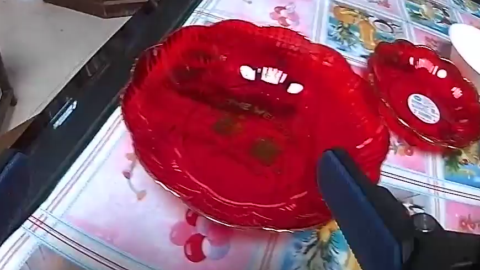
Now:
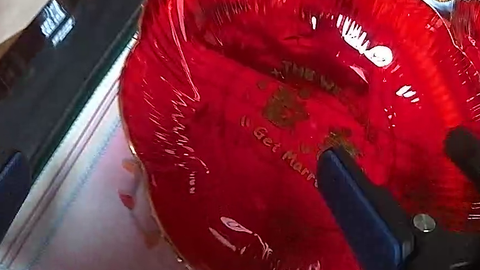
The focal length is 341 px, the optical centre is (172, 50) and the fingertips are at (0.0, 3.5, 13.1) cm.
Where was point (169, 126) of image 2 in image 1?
[151, 134]
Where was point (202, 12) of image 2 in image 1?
[171, 71]
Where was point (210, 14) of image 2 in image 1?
[177, 72]
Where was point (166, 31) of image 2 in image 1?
[147, 83]
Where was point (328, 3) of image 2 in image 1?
[260, 61]
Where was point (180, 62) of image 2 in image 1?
[157, 101]
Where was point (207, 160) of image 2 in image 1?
[175, 153]
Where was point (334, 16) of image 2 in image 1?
[265, 69]
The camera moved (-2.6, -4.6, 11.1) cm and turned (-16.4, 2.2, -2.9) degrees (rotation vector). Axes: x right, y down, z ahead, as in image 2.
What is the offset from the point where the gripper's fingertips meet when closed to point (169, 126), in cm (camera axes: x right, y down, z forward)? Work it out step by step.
Match in image 1: (151, 134)
Lens distortion: small
Corrected for the turn = (151, 134) rotated by (16.4, -2.2, 2.9) degrees = (137, 33)
Shift in y = 33 - 126 = -93 px
Pixels from centre = 33 - 50 = -17 px
Depth = (focal length * move down - pixels from centre * move ahead) / shift = (341 * (-4.6) - (-17) * 11.1) / (-93) = (-1568.6 - (-188.7)) / (-93) = -1379.9 / (-93) = 14.8 cm
Right of the camera = (x - centre x) * depth / focal length = (169 - 172) * 14.8 / 341 = -0.1 cm
Down from the camera = (y - centre y) * depth / focal length = (126 - 50) * 14.8 / 341 = 3.3 cm
Offset = (right, down, depth) - fingertips = (-0.1, 3.3, 14.8) - (0.0, 3.5, 13.1) = (-0.1, -0.2, 1.7) cm
Would the fingertips close on that exact spot? no
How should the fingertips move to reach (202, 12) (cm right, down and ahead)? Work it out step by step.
Match in image 1: (171, 71)
Lens distortion: small
Corrected for the turn = (171, 71) rotated by (16.4, -2.2, 2.9) degrees = (159, -28)
Shift in x = 159 - 202 = -43 px
Pixels from centre = 159 - 172 = -13 px
Depth = (focal length * move right - pixels from centre * move ahead) / shift = (341 * (-2.6) - (-13) * 11.1) / (-43) = (-886.6 - (-144.3)) / (-43) = -742.3 / (-43) = 17.3 cm
Right of the camera = (x - centre x) * depth / focal length = (202 - 172) * 17.3 / 341 = 1.5 cm
Down from the camera = (y - centre y) * depth / focal length = (12 - 50) * 17.3 / 341 = -1.9 cm
Offset = (right, down, depth) - fingertips = (1.5, -1.9, 17.3) - (0.0, 3.5, 13.1) = (1.5, -5.4, 4.2) cm
Would the fingertips close on that exact spot? no
